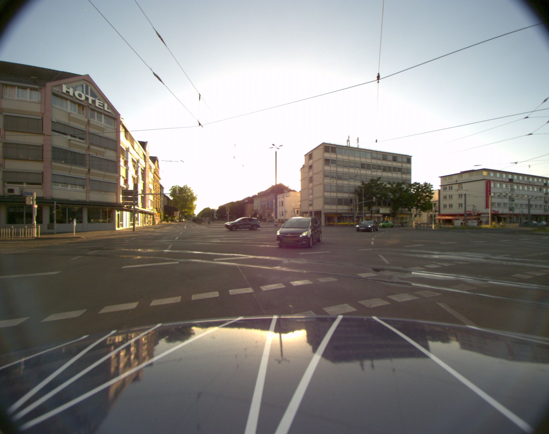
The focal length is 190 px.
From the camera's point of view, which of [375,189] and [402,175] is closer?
[375,189]

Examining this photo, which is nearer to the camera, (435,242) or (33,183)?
(435,242)

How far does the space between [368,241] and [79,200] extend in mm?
32272

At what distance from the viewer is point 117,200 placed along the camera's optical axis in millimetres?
27111

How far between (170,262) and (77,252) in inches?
225

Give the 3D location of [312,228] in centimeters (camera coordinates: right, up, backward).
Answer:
(213, -56, -1114)

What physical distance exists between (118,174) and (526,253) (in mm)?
38774

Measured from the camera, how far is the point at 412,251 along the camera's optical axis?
9344mm

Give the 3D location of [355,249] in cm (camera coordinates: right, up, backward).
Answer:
(405, -155, -983)

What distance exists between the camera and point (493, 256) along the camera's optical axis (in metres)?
8.11

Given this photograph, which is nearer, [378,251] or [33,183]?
[378,251]

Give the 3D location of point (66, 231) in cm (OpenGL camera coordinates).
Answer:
(-2489, -151, -2291)

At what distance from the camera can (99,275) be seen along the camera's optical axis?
18.6 feet

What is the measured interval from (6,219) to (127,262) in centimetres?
2673

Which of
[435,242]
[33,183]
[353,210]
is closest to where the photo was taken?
[435,242]

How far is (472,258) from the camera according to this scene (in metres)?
7.74

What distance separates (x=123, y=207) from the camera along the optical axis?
27582 millimetres

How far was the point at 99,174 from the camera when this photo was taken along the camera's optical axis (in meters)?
25.1

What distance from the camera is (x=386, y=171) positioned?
51.5 m

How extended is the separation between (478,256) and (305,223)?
828 centimetres

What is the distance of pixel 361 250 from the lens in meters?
9.69

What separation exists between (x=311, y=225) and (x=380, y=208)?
4501 cm

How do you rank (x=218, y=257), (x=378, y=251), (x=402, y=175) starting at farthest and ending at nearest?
(x=402, y=175) > (x=378, y=251) > (x=218, y=257)
